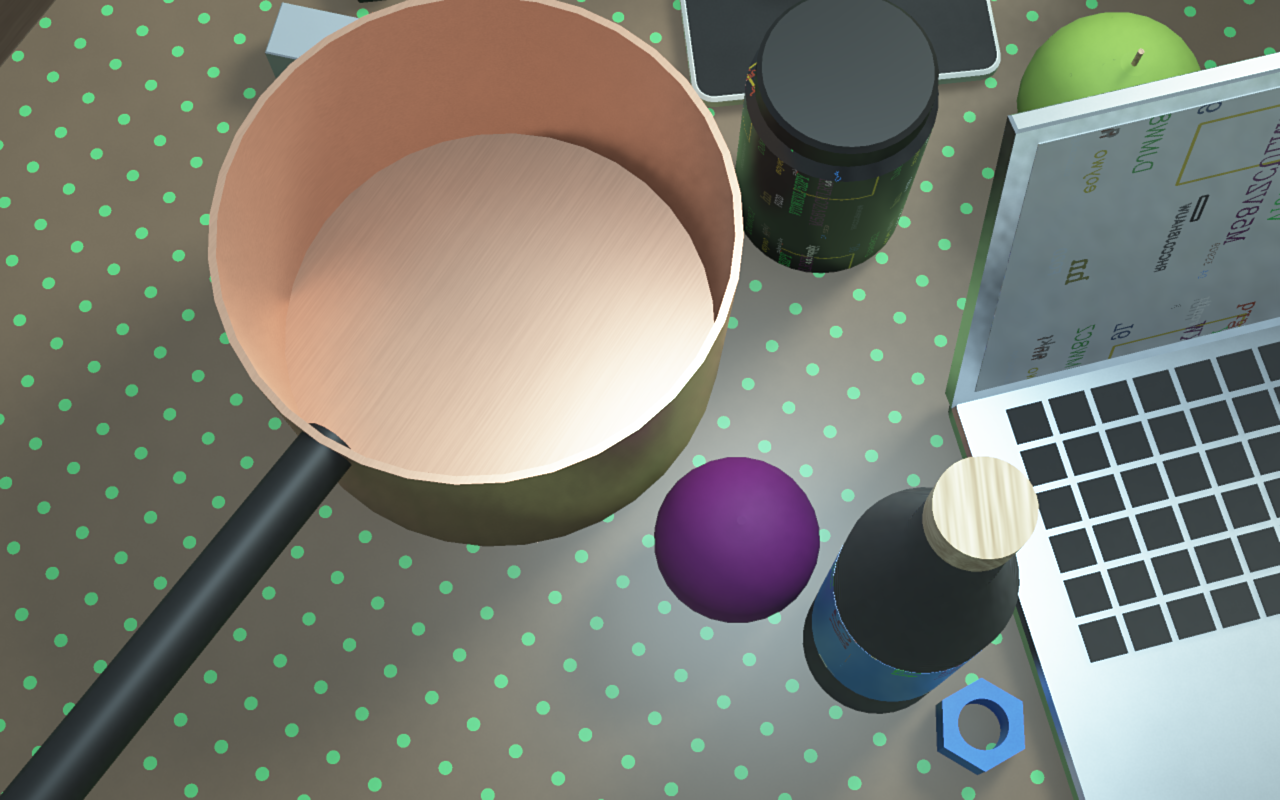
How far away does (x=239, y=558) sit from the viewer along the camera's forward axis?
572 millimetres

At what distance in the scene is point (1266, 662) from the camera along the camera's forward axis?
672 millimetres

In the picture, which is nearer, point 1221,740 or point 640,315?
point 1221,740

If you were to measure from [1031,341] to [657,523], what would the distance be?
0.553ft

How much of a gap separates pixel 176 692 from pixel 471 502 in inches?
6.47

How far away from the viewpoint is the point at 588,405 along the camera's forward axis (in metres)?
0.714

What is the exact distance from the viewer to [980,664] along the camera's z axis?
0.684 m

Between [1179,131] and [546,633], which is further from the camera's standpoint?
[546,633]

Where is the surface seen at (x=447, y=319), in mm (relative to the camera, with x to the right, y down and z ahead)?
(-84, -35, 726)

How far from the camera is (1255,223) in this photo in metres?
0.633

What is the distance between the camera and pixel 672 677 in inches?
26.87

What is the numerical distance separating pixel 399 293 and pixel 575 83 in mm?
121

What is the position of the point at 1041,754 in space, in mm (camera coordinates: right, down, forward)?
(163, 144, 673)

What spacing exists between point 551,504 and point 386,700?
0.116m

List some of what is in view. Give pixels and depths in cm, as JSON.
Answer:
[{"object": "ball", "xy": [736, 540], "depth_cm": 63.3}, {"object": "pot", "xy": [448, 303], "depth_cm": 72.8}]

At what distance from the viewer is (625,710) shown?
67.8cm

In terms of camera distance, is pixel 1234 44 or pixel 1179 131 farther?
pixel 1234 44

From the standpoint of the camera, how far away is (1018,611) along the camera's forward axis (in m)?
0.680
